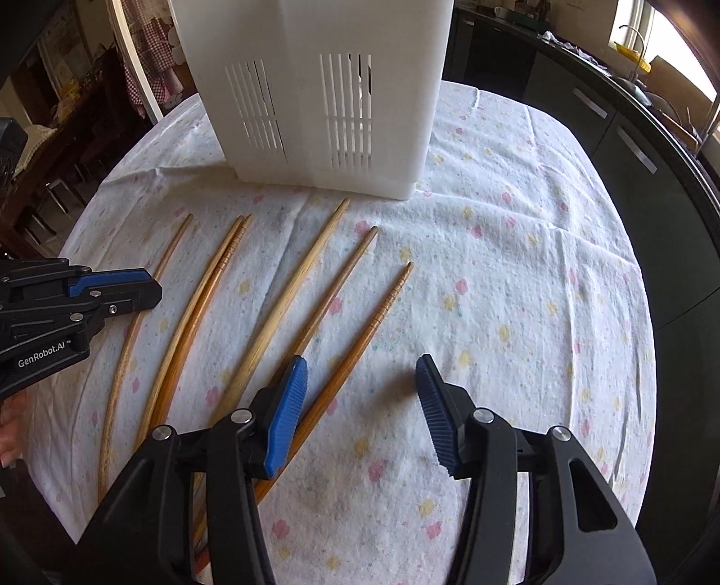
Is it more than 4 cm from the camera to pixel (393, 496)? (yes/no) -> yes
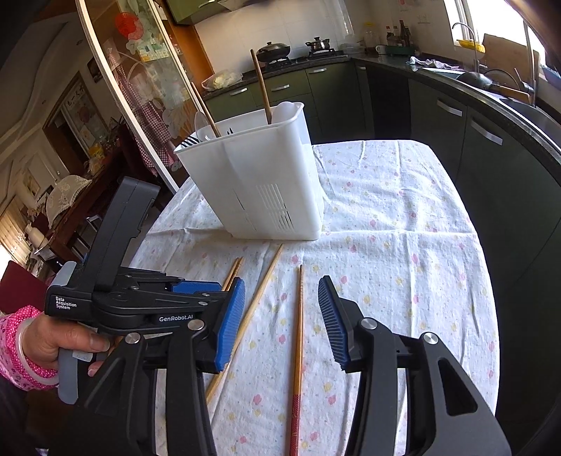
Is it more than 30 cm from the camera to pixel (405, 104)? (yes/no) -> yes
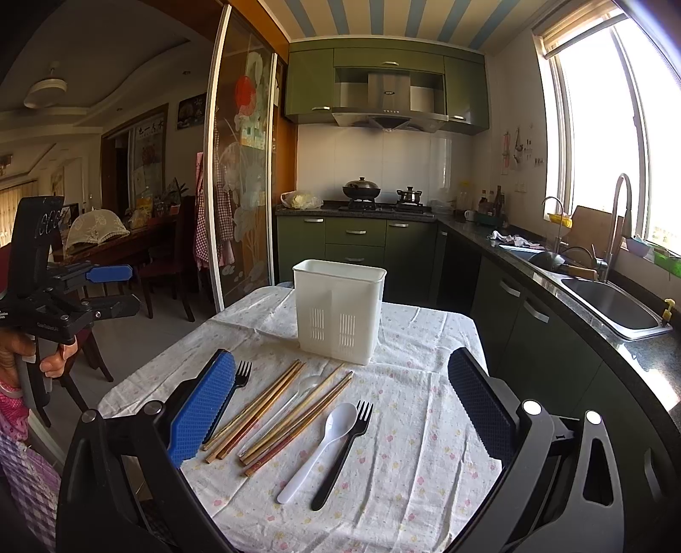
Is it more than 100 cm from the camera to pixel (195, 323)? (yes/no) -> yes
